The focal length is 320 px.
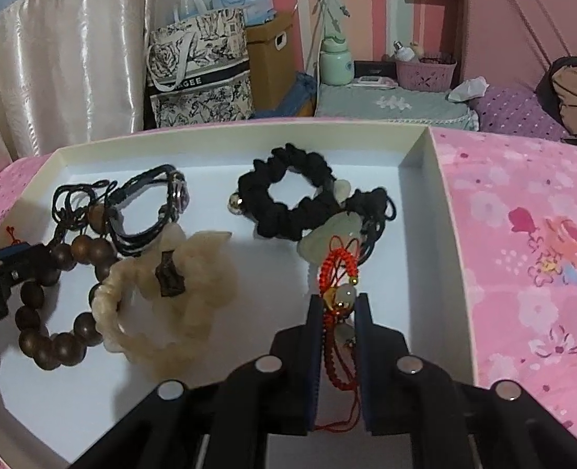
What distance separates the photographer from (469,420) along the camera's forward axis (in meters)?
0.060

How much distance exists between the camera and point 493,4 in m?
0.608

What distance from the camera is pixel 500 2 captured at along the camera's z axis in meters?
0.596

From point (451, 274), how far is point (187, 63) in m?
0.738

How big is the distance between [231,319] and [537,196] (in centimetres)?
19.6

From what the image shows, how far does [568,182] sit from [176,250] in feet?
0.833

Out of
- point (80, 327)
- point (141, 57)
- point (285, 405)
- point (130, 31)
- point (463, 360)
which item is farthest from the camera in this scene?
point (141, 57)

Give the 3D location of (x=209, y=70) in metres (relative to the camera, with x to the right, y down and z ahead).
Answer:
(-0.197, -0.378, 0.674)

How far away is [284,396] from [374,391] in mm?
23

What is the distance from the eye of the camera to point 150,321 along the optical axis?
159 mm

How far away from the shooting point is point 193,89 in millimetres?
702

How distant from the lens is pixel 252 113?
0.824 meters

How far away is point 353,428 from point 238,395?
0.230 feet

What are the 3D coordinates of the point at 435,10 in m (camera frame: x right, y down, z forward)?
(0.451, -0.730, 0.778)

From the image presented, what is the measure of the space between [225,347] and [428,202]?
0.133 meters

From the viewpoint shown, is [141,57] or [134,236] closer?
[134,236]

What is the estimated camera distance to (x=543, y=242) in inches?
5.51

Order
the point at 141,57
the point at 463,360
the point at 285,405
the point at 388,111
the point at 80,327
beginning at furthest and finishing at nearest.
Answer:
1. the point at 388,111
2. the point at 141,57
3. the point at 80,327
4. the point at 463,360
5. the point at 285,405

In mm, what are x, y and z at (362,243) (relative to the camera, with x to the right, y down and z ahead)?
(37, 5, 157)

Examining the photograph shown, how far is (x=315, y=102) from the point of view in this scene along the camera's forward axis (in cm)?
99.0

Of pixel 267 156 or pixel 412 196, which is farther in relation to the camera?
pixel 267 156

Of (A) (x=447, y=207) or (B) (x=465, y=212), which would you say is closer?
(A) (x=447, y=207)

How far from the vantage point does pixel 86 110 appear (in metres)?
0.540
